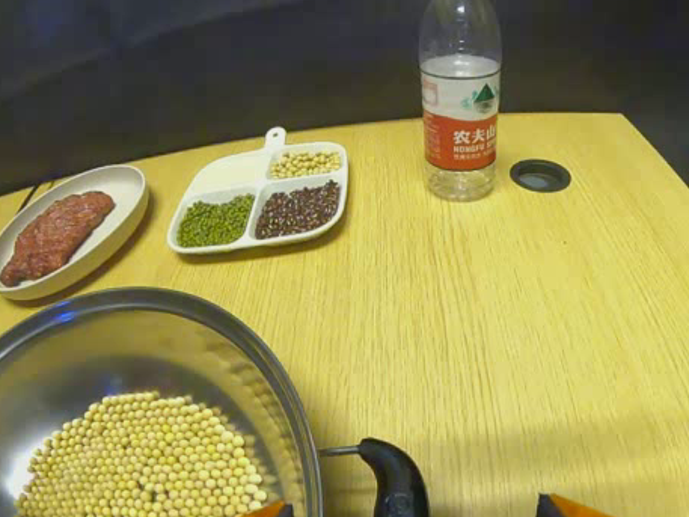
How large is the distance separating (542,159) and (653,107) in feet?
0.646

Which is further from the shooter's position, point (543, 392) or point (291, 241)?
point (291, 241)

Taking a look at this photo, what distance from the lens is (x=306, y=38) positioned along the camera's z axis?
18.06 inches

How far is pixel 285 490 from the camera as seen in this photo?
0.209 metres

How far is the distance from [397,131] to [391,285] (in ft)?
0.849

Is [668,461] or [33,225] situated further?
[33,225]

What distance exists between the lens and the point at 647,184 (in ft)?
1.213

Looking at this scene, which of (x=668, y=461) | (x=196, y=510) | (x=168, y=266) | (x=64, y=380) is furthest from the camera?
(x=168, y=266)

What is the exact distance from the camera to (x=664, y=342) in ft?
0.789

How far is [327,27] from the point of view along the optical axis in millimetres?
448

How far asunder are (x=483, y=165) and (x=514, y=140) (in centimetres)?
12.2

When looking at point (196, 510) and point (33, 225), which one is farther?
point (33, 225)

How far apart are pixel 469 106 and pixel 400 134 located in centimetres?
17.9

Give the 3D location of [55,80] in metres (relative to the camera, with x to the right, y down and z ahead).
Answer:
(-0.361, -0.258, 0.482)

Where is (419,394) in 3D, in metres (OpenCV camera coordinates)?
(0.041, 0.084, 0.252)

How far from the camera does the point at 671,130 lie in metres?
0.463

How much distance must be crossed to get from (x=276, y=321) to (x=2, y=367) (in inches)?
7.66

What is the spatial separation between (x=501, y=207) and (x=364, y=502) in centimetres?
27.5

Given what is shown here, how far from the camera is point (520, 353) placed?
0.853ft

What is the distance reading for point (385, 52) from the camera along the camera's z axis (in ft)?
1.527

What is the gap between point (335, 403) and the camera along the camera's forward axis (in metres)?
0.261

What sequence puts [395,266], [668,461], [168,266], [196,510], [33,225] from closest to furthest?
[668,461] < [196,510] < [395,266] < [168,266] < [33,225]

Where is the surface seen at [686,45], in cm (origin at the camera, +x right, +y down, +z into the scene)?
(36.2, -28.7, 38.9)
